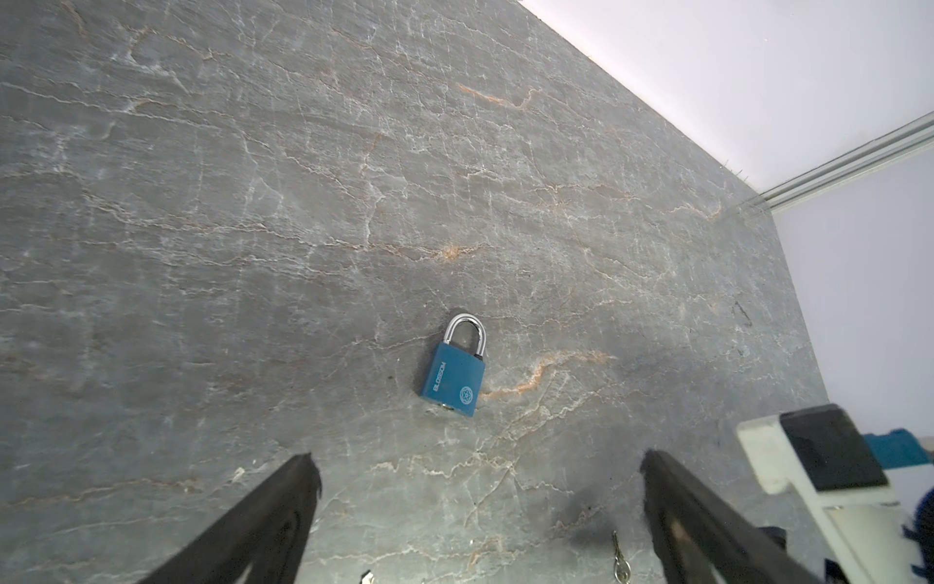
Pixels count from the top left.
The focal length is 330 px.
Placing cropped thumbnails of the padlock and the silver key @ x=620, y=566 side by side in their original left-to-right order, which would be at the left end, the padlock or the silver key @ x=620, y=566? the padlock
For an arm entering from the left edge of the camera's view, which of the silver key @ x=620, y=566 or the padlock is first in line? the padlock
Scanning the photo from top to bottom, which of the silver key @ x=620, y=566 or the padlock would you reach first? the padlock
